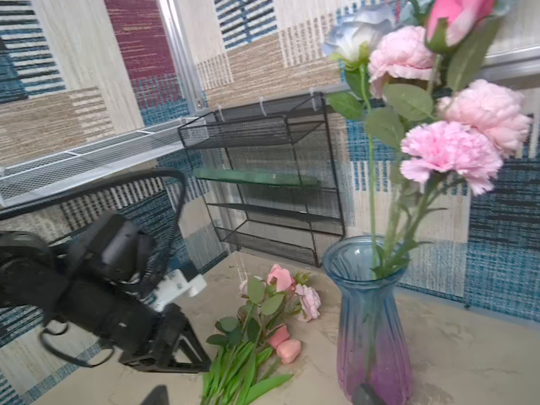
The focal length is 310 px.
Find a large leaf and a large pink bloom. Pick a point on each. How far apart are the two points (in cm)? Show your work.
Large leaf: at (410, 98), depth ≈ 29.9 cm
Large pink bloom: at (401, 57), depth ≈ 30.5 cm
Offset in the image plane ≈ 4.1 cm
Depth offset = 30.5 - 29.9 = 0.6 cm
Straight-line distance = √(offset in the image plane² + depth offset²) = √(4.1² + 0.6²) = 4.1 cm
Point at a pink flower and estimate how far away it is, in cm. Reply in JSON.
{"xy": [485, 106], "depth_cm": 26.7}
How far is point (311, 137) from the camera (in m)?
0.654
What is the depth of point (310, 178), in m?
0.669
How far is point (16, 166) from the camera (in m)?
0.563
